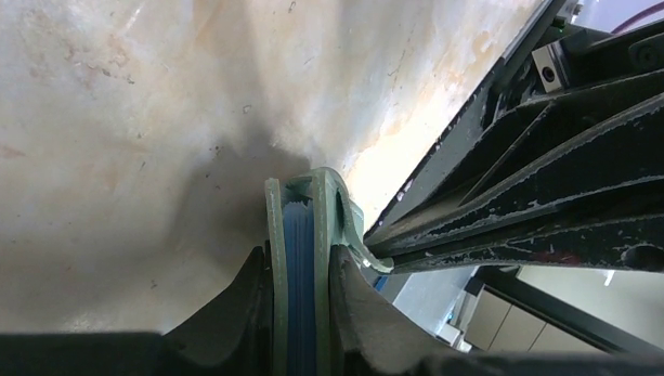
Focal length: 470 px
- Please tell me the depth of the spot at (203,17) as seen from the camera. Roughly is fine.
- Roughly 98 mm from the viewpoint.
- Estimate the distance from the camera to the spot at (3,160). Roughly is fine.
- The camera is 74 mm from the spot at (3,160).
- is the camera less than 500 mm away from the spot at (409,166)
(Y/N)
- Y
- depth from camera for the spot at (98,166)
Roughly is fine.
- The camera is 90 mm from the spot at (98,166).
